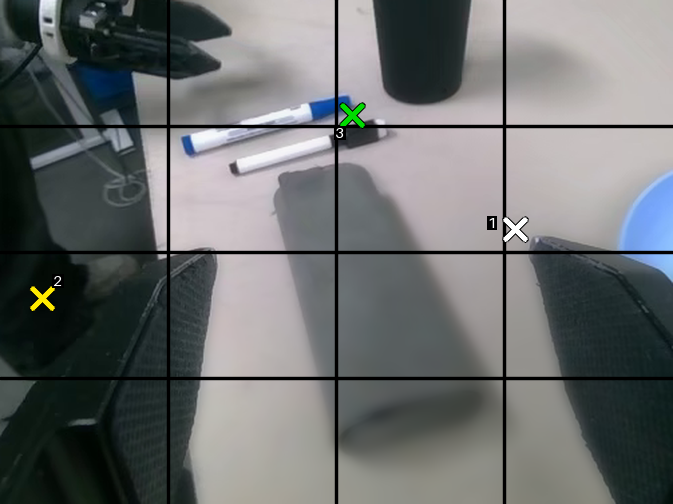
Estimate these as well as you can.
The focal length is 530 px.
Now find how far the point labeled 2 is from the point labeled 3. Roughly 71 cm in a straight line.
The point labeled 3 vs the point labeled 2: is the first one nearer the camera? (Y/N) Y
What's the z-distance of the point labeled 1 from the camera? 30 cm, roughly.
